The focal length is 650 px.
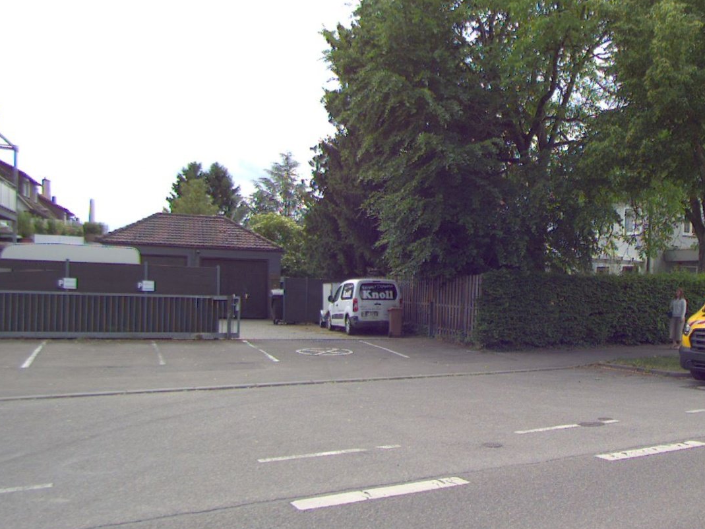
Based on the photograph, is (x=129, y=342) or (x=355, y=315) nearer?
(x=129, y=342)

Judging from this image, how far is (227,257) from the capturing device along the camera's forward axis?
32.3m

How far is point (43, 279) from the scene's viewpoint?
17418 mm

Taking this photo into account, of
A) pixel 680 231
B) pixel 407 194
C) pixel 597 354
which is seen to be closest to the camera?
pixel 597 354

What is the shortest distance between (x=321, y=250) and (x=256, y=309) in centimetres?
477

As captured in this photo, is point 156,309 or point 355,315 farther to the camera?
point 355,315

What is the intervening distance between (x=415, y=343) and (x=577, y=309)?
4.77 m

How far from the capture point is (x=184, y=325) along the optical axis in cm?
1822

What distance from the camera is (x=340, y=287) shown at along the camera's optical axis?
2190cm

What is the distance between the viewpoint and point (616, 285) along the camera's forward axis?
1824 centimetres

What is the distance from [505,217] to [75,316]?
11.3 meters

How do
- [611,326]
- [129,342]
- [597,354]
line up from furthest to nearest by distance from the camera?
1. [611,326]
2. [129,342]
3. [597,354]

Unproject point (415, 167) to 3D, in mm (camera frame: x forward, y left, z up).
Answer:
(16805, -1667, 2411)

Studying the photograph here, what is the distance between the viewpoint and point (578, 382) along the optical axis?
1103 cm

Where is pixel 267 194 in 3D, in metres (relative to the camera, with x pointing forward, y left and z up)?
(70.11, 8.62, 7.02)

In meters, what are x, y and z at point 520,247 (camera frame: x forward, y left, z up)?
(16.67, -4.41, 0.43)

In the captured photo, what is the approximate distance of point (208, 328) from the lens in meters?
18.3

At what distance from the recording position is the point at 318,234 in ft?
98.3

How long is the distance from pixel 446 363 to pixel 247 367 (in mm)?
4120

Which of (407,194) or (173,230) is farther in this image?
(173,230)

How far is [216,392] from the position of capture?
10201 millimetres

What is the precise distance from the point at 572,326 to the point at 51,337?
1333 cm

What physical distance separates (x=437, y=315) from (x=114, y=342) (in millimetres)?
8961
